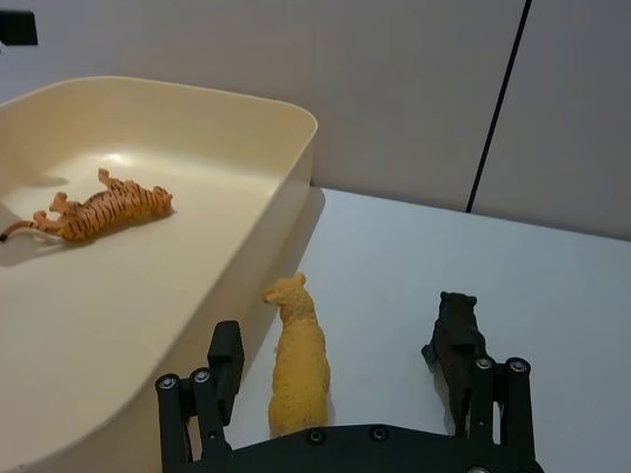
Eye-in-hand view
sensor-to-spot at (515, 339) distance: 0.323m.
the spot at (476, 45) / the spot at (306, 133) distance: 0.158m.
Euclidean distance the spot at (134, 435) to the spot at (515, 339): 0.253m.
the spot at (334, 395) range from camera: 0.276m.
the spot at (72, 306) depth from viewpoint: 0.319m.
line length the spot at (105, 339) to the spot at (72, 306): 0.041m.
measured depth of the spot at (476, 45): 0.367m.
